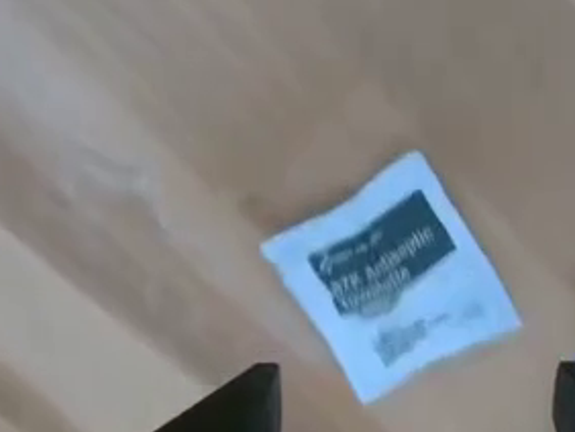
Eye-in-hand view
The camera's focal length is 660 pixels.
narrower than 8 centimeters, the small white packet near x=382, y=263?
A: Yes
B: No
A
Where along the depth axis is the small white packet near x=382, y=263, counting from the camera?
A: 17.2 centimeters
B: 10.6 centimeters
A
